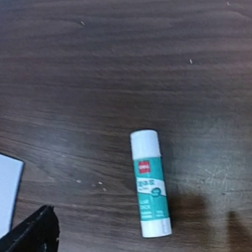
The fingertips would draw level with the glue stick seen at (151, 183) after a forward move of 3 inches.
